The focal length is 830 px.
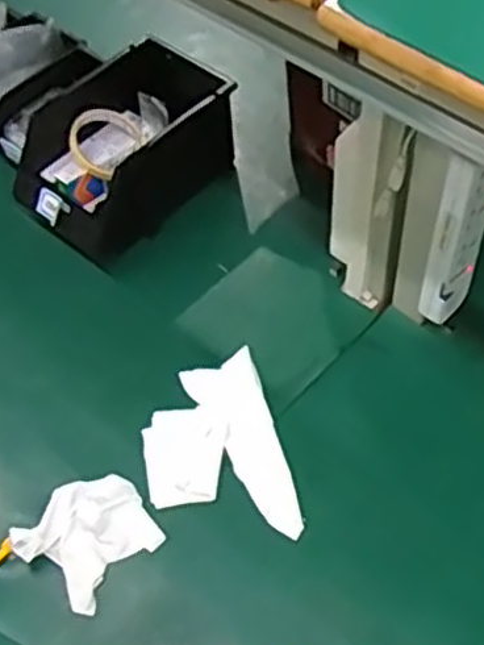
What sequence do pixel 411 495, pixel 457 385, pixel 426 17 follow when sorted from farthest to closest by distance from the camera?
pixel 457 385, pixel 411 495, pixel 426 17

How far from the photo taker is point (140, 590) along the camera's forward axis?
775 millimetres

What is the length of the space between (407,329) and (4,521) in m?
0.484

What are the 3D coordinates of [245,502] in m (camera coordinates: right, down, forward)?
(0.003, 0.182, 0.820)

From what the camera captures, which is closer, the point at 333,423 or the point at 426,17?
the point at 426,17

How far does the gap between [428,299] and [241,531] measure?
31.1cm

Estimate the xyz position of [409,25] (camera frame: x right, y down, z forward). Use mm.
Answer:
(108, -186, 553)

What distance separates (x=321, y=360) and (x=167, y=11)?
2.134 ft

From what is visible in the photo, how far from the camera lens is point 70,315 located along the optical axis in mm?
1000

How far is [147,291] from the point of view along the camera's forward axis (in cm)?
102.0

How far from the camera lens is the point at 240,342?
3.136 ft

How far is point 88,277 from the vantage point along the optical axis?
1035 mm

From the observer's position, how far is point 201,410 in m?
0.890

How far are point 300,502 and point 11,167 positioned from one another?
2.039ft

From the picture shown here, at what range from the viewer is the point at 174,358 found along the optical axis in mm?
950

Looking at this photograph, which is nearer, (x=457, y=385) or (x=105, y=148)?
(x=457, y=385)

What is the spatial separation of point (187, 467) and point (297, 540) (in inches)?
5.39

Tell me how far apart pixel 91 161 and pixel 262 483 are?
1.634 ft

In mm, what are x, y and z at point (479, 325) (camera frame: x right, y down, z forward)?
(273, 6, 947)

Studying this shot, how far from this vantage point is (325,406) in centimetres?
89.3

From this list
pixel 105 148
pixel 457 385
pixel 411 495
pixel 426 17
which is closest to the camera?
pixel 426 17

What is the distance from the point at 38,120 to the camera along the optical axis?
107.6 centimetres

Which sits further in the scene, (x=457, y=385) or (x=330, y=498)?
(x=457, y=385)
